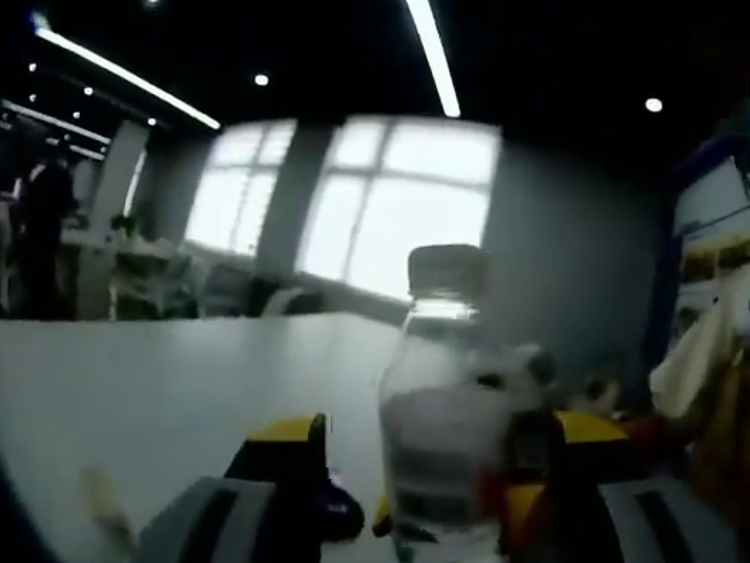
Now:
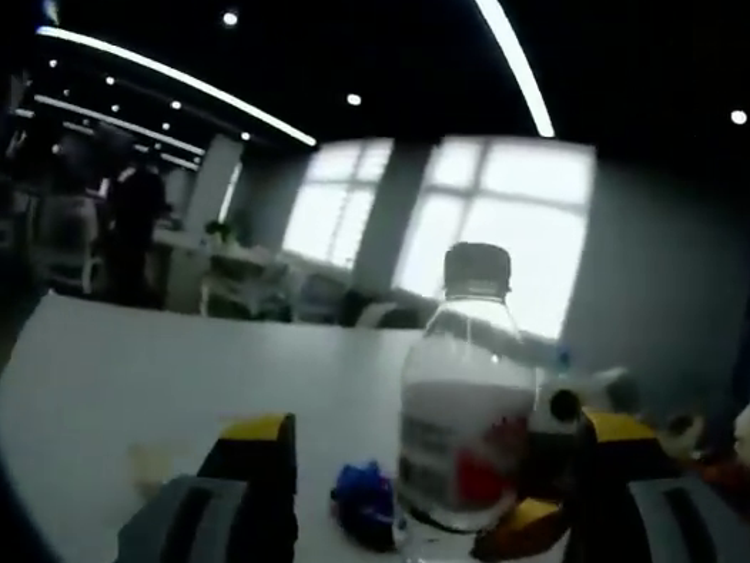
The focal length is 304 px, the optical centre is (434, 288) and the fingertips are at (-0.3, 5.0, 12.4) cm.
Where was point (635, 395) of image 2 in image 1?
[553, 369]
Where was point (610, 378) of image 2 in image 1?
[528, 354]
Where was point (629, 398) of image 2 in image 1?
[549, 373]
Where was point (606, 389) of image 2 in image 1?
[527, 367]
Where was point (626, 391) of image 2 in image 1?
[545, 366]
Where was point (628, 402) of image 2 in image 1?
[550, 372]
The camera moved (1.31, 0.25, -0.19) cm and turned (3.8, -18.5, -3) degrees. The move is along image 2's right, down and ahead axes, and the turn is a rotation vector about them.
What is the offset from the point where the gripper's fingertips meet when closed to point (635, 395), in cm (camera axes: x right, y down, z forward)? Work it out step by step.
Same point in image 1: (553, 369)
Lens distortion: too large to triangulate
Depth ≈ 19.1 cm
Right of the camera ≈ 15.9 cm
Down from the camera ≈ 8.5 cm
From the fingertips = (right, down, depth) - fingertips = (15.9, 8.5, 19.1) - (-0.3, 5.0, 12.4) = (16.2, 3.5, 6.7) cm
Between the fingers? no
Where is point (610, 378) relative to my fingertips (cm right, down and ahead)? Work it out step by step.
Same point in image 1: (528, 354)
Lens distortion: too large to triangulate
Depth ≈ 19.8 cm
Right of the camera ≈ 13.6 cm
Down from the camera ≈ 7.0 cm
From the fingertips = (right, down, depth) - fingertips = (13.6, 7.0, 19.8) - (-0.3, 5.0, 12.4) = (13.9, 2.0, 7.4) cm
Between the fingers? no
